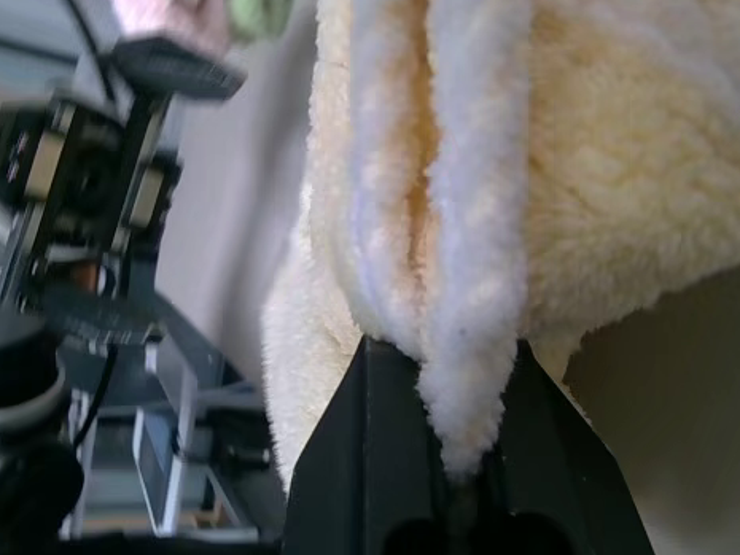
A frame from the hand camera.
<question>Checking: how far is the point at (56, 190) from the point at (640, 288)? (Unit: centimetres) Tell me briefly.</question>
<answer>The actual distance between the point at (56, 190) and the point at (640, 288) is close to 20.9cm.</answer>
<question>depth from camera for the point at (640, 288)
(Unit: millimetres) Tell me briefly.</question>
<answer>Along the camera's viewing axis, the point at (640, 288) is 68mm out.</answer>
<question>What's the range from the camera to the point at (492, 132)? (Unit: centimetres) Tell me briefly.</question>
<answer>The point at (492, 132) sits 5.9cm from the camera.</answer>
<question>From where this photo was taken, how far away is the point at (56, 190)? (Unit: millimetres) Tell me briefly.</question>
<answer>Looking through the camera, the point at (56, 190) is about 220mm away.</answer>
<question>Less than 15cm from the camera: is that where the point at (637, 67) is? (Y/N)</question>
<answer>Y</answer>
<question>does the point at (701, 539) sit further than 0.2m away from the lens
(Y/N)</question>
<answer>N</answer>
